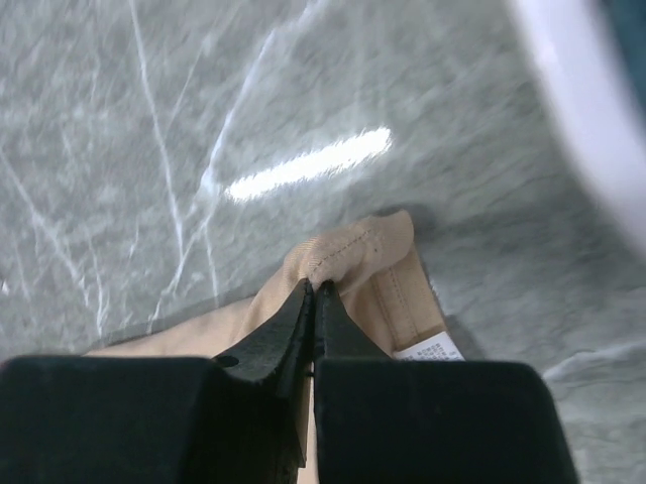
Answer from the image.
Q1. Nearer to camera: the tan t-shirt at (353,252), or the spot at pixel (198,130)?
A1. Closer: the tan t-shirt at (353,252)

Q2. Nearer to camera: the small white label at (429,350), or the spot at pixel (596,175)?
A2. Closer: the spot at pixel (596,175)

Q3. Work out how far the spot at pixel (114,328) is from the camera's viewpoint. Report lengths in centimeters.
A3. It's about 26.9 centimeters away.

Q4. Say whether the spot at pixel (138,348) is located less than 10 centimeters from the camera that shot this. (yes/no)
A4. no

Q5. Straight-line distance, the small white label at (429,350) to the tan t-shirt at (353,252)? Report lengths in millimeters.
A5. Roughly 58 millimeters.

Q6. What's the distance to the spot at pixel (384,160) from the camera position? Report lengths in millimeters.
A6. Close to 166 millimeters.

